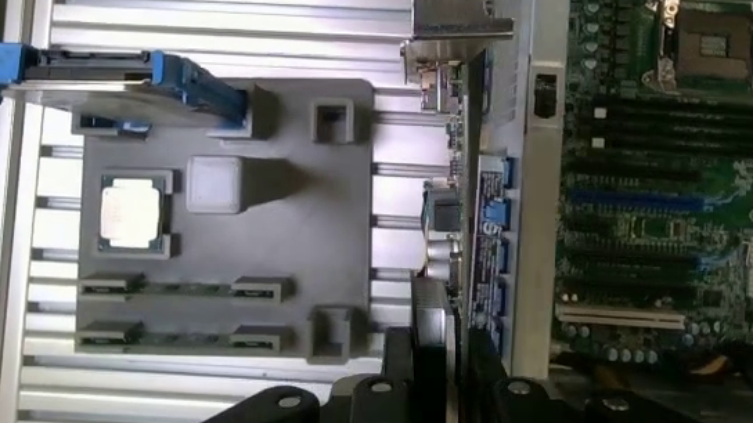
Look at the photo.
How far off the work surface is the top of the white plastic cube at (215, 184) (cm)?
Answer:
14.8 cm.
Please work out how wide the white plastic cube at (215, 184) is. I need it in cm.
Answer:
2.8 cm.
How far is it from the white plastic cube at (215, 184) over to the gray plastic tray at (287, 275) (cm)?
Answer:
15.9 cm.
